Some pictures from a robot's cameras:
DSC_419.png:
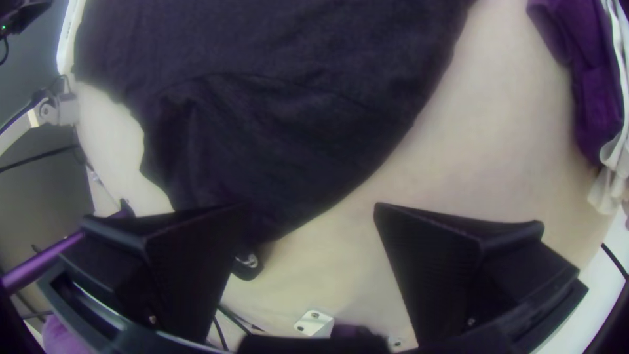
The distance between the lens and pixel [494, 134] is 107 millimetres.
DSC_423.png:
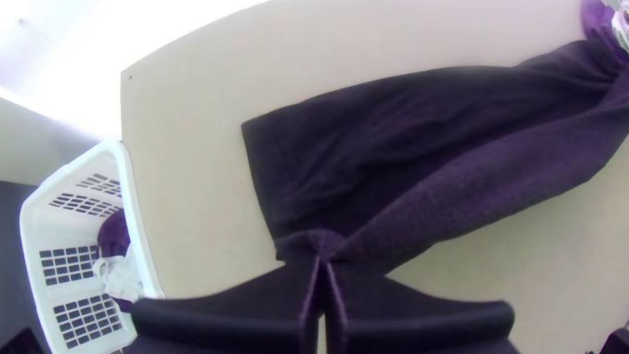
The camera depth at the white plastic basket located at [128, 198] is 307 millimetres.
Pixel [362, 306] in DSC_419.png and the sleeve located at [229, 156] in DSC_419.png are 172 millimetres apart.
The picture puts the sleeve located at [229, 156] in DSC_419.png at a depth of 159 millimetres.
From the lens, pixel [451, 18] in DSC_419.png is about 98 millimetres away.
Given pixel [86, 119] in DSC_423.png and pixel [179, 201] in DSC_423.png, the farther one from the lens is pixel [86, 119] in DSC_423.png.
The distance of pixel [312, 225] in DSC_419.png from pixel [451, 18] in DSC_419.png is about 167 millimetres.
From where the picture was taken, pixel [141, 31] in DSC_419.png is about 171 millimetres away.
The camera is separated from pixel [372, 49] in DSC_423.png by 322 millimetres.
